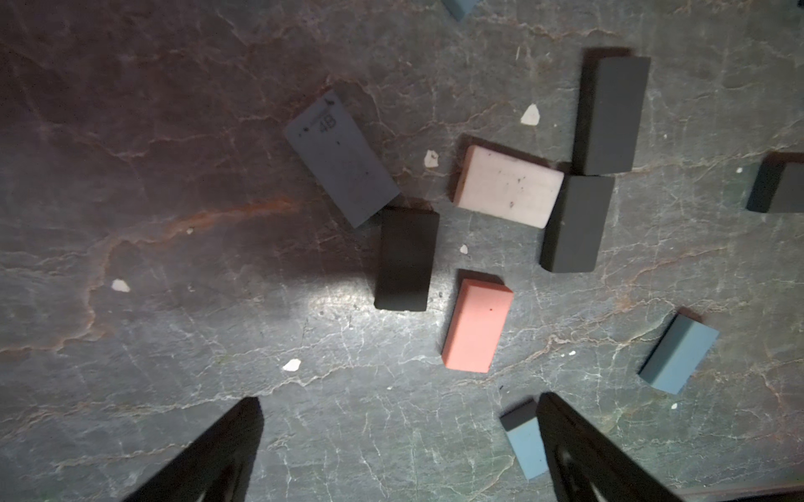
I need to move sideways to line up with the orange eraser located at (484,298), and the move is 4.2 cm right.
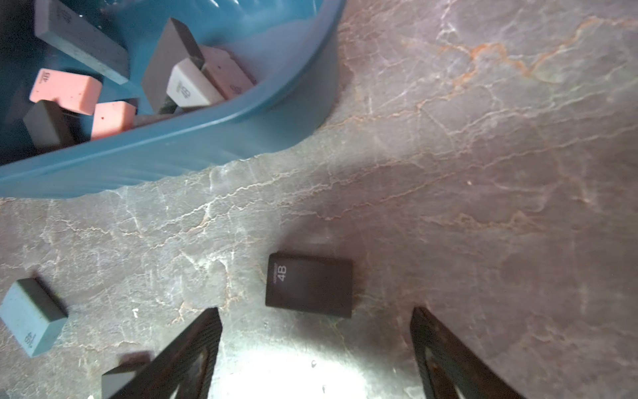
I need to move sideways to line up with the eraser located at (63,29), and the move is 14.7 cm left.
